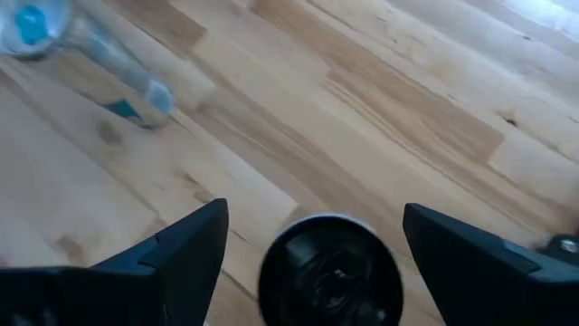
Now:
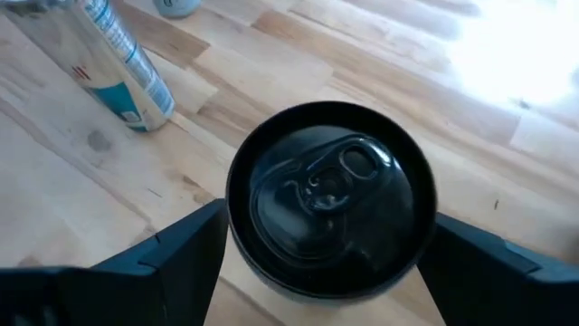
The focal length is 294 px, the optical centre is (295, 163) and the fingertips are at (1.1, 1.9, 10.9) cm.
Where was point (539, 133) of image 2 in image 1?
[519, 153]
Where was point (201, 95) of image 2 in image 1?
[199, 90]
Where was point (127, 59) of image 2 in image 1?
[124, 77]
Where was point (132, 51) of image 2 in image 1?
[129, 64]
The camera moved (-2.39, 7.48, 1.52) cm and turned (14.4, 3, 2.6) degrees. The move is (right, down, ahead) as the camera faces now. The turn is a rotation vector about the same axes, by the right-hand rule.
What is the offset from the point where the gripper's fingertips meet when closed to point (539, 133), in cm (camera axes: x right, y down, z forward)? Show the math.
Same point in image 1: (519, 153)
Lens distortion: small
With the camera's turn undone = (519, 153) rotated by (-14.4, -3, -2.6) degrees = (500, 217)
Shift in y = 217 - 133 = 84 px
Pixels from centre = 217 - 163 = 54 px
Depth = (focal length * move down - pixels from centre * move ahead) / shift = (294 * 7.48 - 54 * 1.52) / 84 = (2199.12 - 82.08) / 84 = 2117.04 / 84 = 25.2 cm
Right of the camera: about 21.3 cm
Down from the camera: about -2.6 cm
From the fingertips = (right, down, depth) - fingertips = (21.3, -2.6, 25.2) - (1.1, 1.9, 10.9) = (20.2, -4.5, 14.3) cm
Between the fingers? no
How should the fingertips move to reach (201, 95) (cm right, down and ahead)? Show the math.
Same point in image 1: (199, 90)
Lens distortion: small
With the camera's turn undone = (199, 90) rotated by (-14.4, -3, -2.6) degrees = (183, 169)
Shift in y = 169 - 95 = 74 px
Pixels from centre = 169 - 163 = 6 px
Depth = (focal length * move down - pixels from centre * move ahead) / shift = (294 * 7.48 - 6 * 1.52) / 74 = (2199.12 - 9.12) / 74 = 2190 / 74 = 29.6 cm
Right of the camera = (x - centre x) * depth / focal length = (201 - 295) * 29.6 / 294 = -9.5 cm
Down from the camera = (y - centre y) * depth / focal length = (95 - 163) * 29.6 / 294 = -6.8 cm
From the fingertips = (right, down, depth) - fingertips = (-9.5, -6.8, 29.6) - (1.1, 1.9, 10.9) = (-10.6, -8.7, 18.7) cm
Between the fingers? no
